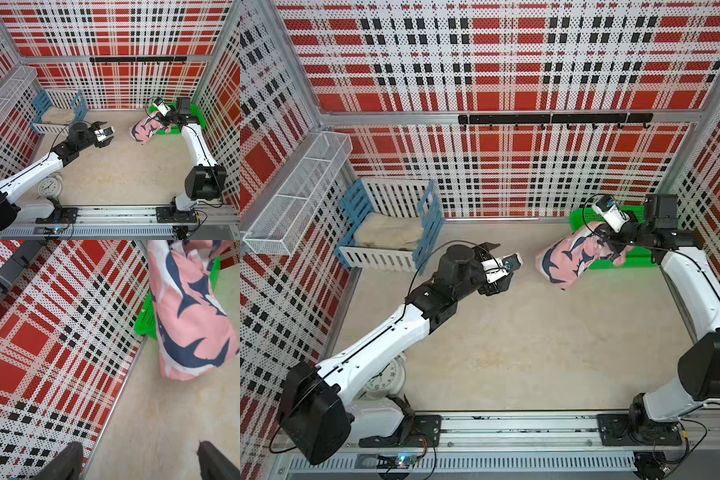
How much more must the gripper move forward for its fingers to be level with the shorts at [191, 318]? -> 179 mm
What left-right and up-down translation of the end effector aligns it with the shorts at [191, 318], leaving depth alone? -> 86 mm to the right; 49 mm up
